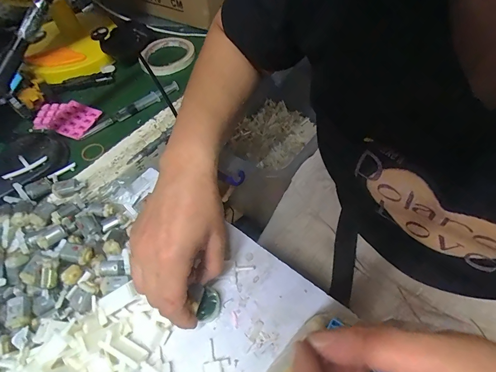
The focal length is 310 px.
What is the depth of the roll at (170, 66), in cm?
55.5
